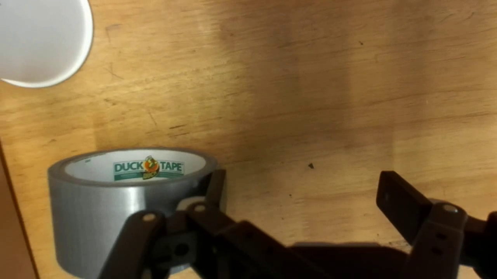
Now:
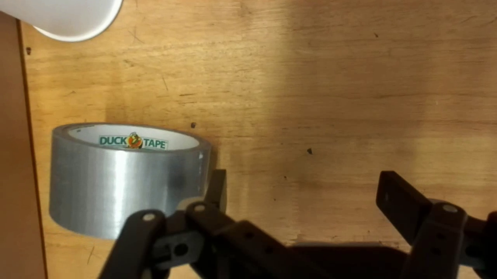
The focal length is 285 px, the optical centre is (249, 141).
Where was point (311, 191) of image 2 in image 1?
[317, 205]
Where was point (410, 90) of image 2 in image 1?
[400, 93]
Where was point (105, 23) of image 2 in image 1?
[77, 62]
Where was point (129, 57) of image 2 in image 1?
[109, 95]
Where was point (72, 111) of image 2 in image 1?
[55, 160]
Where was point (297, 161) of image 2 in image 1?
[299, 177]
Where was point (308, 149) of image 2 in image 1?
[309, 164]
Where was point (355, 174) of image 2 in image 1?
[358, 181]
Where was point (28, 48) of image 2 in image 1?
out of view
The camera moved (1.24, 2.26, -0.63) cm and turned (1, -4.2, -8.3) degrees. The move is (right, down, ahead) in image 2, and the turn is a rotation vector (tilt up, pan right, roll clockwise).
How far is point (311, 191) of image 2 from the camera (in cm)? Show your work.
Match in image 1: (317, 205)
Lens distortion: small
Without the rotation = (317, 205) rotated by (-1, 4.2, 8.3) degrees = (329, 222)
Parallax in y = 222 − 191 = 31 px
Pixels from centre = 222 − 141 = 81 px
Depth = (focal length × move down − pixels from centre × move ahead) ÷ parallax = (285 × 2.26 − 81 × (-0.63)) ÷ 31 = (644.1 − (-51.03)) ÷ 31 = 695.13 ÷ 31 = 22.4 cm
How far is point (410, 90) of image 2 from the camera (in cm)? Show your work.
Match in image 1: (400, 93)
Lens distortion: small
Without the rotation = (400, 93) rotated by (-1, 4.2, 8.3) degrees = (433, 121)
Parallax in y = 121 − 90 = 31 px
Pixels from centre = 121 − 141 = -20 px
Depth = (focal length × move down − pixels from centre × move ahead) ÷ parallax = (285 × 2.26 − (-20) × (-0.63)) ÷ 31 = (644.1 − 12.6) ÷ 31 = 631.5 ÷ 31 = 20.4 cm
